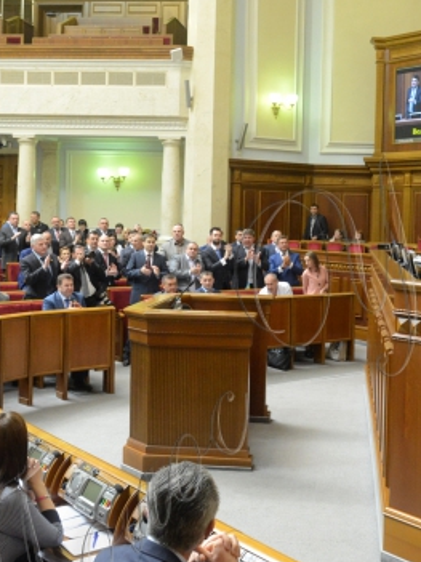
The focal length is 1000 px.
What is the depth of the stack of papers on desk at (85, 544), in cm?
339.3
